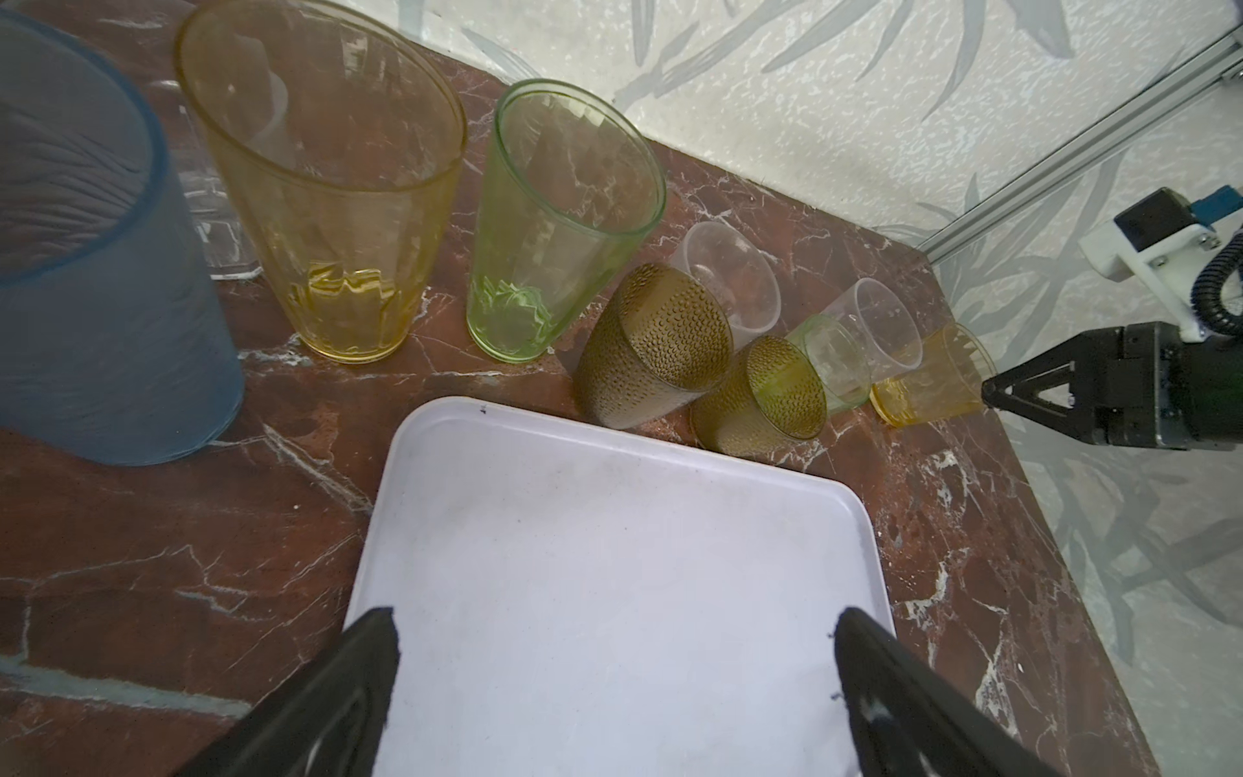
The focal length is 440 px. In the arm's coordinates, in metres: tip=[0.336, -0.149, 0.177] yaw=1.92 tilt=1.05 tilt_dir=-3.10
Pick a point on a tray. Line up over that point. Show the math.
Tray: at (615, 581)
Where the gripper would land: (468, 639)
Gap right in the image ≈ 0.083 m
Gap up in the image ≈ 0.030 m
Image right, in the arm's axes = (cos(yaw), sin(yaw)) = (cos(1.92), sin(1.92)) = (-0.342, 0.940)
Image up, in the arm's axes = (-sin(yaw), cos(yaw)) = (-0.940, -0.342)
Move = gap right × image right + gap up × image up = 0.083 × (-0.342, 0.940) + 0.030 × (-0.940, -0.342) = (-0.057, 0.068) m
New position = tip + move = (0.336, -0.149) + (-0.057, 0.068) = (0.279, -0.081) m
Length of the move = √((-0.057)² + 0.068²) = 0.089 m
Lined up before the move (within 0.02 m)? 0.089 ≥ 0.02, so no
